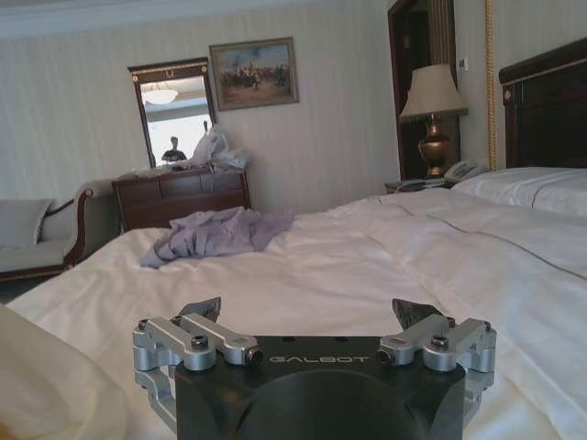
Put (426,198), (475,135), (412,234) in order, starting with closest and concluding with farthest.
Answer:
1. (412,234)
2. (426,198)
3. (475,135)

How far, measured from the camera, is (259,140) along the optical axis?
3.548 m

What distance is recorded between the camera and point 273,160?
359.3cm

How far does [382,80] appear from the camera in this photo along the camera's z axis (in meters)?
3.508

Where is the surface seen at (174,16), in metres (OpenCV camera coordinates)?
(-1.064, -1.895, 3.286)

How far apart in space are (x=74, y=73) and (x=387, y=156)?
3.096 m

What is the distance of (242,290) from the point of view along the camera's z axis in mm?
828

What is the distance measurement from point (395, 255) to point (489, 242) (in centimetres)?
21.3

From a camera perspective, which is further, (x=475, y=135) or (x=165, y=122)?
(x=165, y=122)

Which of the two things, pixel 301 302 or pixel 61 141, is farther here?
pixel 61 141

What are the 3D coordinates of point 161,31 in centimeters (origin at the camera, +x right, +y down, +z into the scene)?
(-118.8, -176.8, 330.1)

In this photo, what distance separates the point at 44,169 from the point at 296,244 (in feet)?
10.990

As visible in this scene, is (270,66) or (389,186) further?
(270,66)

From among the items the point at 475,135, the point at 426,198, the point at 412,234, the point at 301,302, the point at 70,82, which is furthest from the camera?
the point at 70,82

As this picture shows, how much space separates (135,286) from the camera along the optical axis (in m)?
0.950

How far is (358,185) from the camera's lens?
145.20 inches

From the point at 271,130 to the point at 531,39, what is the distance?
88.89 inches

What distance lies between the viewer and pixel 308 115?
11.586ft

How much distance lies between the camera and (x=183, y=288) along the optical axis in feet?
2.920

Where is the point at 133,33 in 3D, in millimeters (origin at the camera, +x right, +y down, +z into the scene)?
(-1446, -1745, 3288)

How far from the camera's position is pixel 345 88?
350.3 cm

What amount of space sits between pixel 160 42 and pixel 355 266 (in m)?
3.325

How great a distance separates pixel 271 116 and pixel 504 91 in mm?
2136
